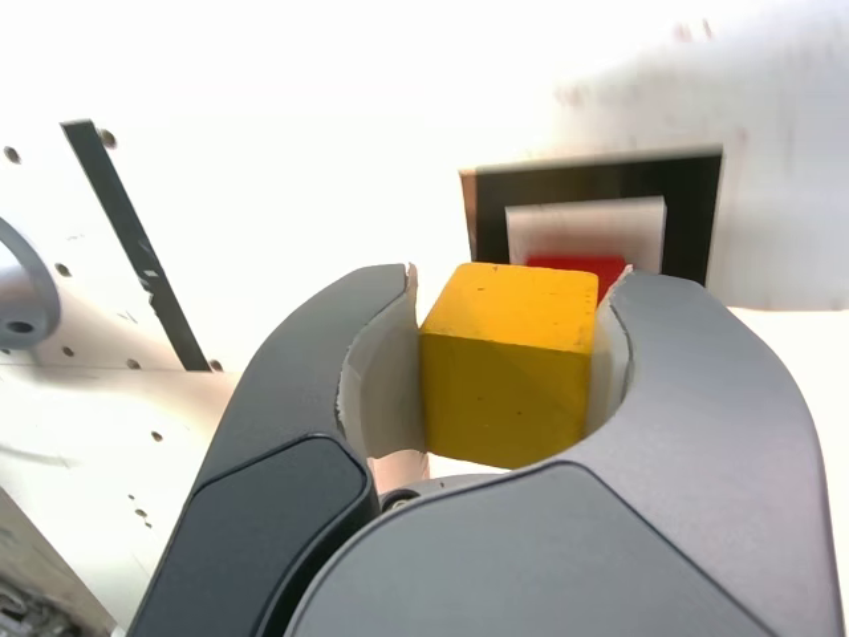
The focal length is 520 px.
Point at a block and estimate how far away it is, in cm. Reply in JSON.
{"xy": [506, 337], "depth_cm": 11.4}
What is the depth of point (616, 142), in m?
0.191
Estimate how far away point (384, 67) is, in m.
0.197
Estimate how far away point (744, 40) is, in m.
0.165
